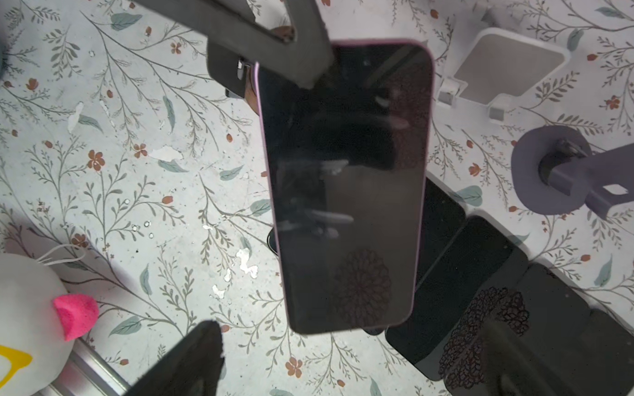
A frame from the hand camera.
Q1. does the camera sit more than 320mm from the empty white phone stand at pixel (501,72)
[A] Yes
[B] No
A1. [B]

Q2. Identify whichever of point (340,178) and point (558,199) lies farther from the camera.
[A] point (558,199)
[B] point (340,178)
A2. [A]

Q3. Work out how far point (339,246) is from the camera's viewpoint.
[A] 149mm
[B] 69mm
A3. [A]

